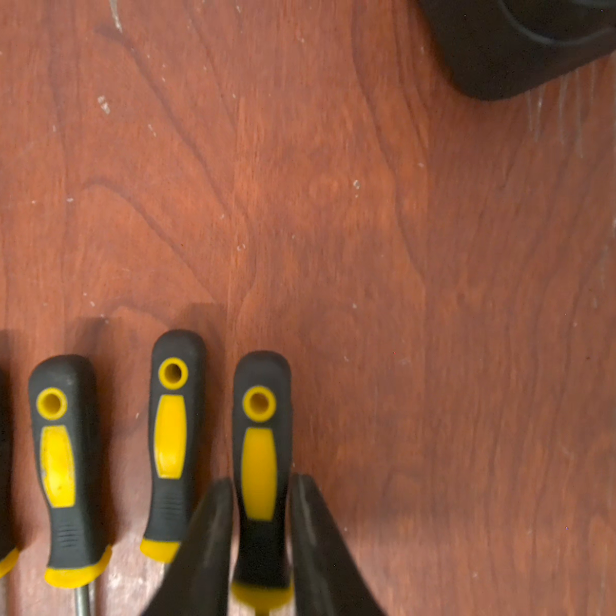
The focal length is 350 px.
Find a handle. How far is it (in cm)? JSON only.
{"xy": [261, 463], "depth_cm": 8.7}
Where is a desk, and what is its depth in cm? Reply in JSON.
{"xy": [374, 239], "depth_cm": 11.3}
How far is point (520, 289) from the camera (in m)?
0.112
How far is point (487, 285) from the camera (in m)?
0.112
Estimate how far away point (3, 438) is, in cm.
10.8
